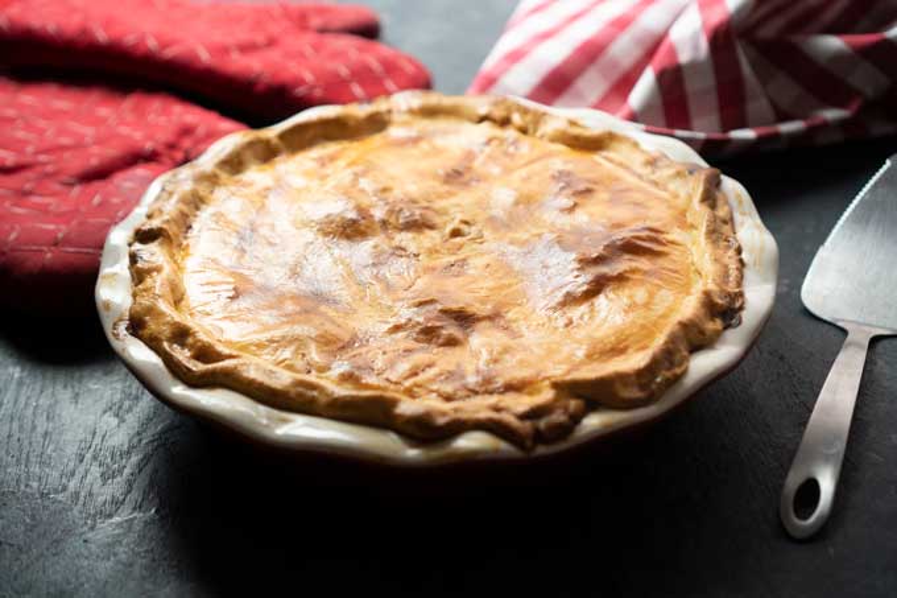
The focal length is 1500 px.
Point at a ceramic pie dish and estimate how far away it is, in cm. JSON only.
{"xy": [434, 279], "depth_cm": 61.8}
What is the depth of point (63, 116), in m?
0.807
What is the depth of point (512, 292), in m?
0.607
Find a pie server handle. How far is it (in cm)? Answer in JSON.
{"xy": [826, 438], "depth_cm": 58.0}
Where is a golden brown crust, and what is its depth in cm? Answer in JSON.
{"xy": [376, 395], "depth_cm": 54.0}
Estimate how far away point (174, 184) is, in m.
0.666
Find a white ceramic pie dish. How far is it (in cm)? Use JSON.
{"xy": [461, 444], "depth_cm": 52.8}
